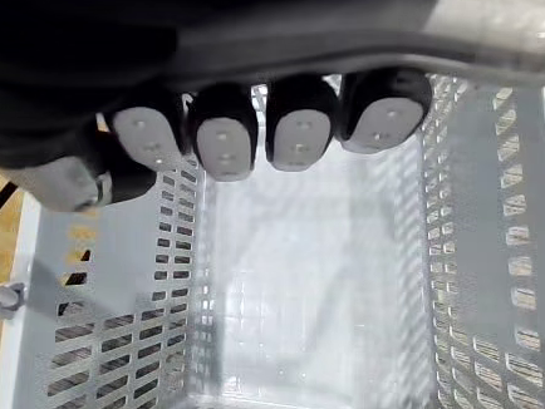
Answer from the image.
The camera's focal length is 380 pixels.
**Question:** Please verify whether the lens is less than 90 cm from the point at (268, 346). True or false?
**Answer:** True.

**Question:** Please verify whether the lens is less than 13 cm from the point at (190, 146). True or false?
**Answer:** True.

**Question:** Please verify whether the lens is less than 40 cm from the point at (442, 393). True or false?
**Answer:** True.

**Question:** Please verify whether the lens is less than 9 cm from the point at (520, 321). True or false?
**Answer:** False.

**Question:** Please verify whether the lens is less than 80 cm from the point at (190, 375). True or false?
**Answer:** True.

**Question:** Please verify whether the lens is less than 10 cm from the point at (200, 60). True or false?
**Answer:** True.

